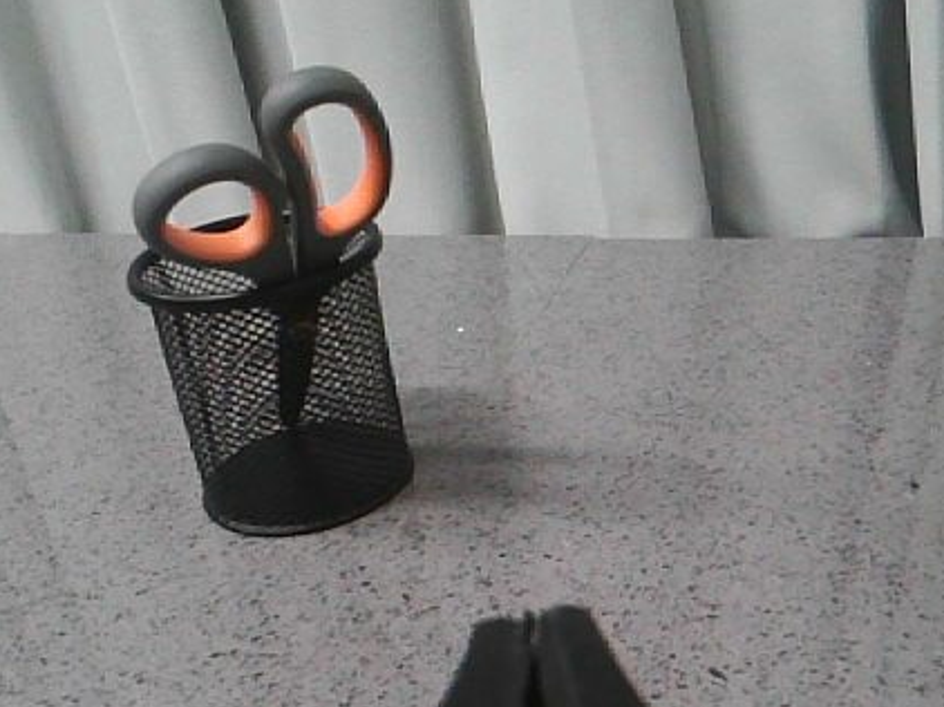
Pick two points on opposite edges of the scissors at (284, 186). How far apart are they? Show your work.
Physical size ≈ 7.5 cm
Edges: (176, 260), (384, 120)
Size in the image = √((384 − 176)² + (260 − 120)²) = 251 px
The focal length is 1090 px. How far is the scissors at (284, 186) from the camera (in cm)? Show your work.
Depth = focal length × physical size / size in the image = 1090 × 7.5 / 251 = 32.6 cm
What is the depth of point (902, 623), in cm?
32.8
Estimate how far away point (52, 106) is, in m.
0.765
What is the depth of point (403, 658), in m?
0.335
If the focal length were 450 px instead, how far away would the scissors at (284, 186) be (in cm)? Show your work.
Depth = focal length × physical size / size in the image = 450 × 7.5 / 251 = 13.4 cm
